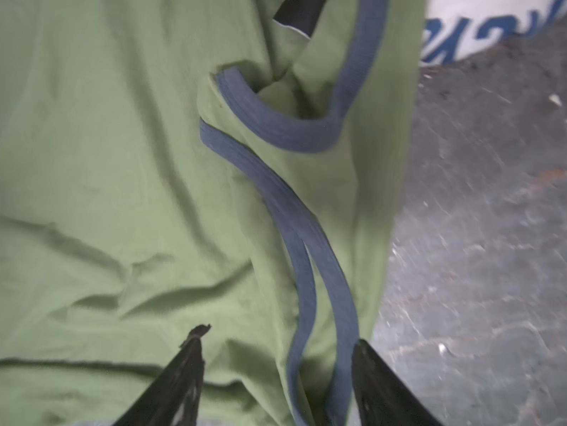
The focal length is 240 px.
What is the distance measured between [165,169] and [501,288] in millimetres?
282

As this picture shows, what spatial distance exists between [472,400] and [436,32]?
252mm

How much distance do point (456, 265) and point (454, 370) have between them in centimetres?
8.0

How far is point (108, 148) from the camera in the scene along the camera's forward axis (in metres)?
0.21

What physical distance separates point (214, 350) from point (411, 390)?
6.65 inches

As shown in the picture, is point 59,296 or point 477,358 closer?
point 477,358

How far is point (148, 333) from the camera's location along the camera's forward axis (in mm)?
219

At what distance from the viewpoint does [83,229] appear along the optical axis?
217 millimetres

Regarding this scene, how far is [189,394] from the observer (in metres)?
0.08

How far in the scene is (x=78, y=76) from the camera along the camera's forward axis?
203 millimetres

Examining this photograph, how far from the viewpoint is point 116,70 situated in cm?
19.8

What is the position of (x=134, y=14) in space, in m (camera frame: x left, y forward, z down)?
(0.121, 0.192, -0.152)

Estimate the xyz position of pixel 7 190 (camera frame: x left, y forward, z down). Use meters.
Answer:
(0.263, 0.223, -0.020)

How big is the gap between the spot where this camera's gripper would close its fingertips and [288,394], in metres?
0.13

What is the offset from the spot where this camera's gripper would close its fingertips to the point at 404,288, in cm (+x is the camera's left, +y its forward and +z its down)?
(-9.9, 9.7, 0.6)

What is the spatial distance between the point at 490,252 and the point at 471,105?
10.3cm

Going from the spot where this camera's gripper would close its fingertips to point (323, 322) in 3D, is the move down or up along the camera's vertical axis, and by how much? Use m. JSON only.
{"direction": "down", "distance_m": 0.035}

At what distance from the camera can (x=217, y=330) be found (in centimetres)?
21.1

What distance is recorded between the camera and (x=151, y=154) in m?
0.20

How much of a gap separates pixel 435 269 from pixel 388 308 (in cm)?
4.6

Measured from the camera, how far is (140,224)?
8.27 inches

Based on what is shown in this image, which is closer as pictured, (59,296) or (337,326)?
(337,326)

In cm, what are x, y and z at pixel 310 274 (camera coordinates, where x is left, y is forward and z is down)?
(-2.1, 19.1, 4.6)

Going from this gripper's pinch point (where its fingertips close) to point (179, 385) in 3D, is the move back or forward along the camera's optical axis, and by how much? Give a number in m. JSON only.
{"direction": "back", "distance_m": 0.023}

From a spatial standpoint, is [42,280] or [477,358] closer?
[477,358]
